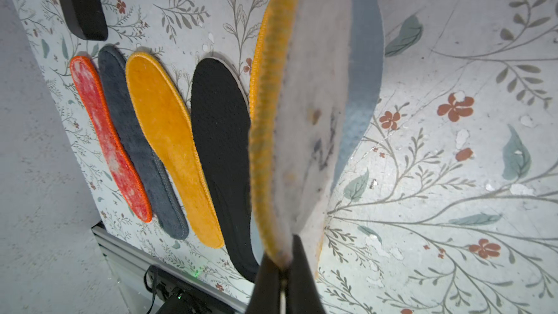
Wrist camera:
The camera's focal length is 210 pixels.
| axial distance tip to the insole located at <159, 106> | 16.5 centimetres |
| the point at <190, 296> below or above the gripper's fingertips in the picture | Below |
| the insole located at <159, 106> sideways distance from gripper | Left by 14.8 centimetres |
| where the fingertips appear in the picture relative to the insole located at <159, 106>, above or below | Below |
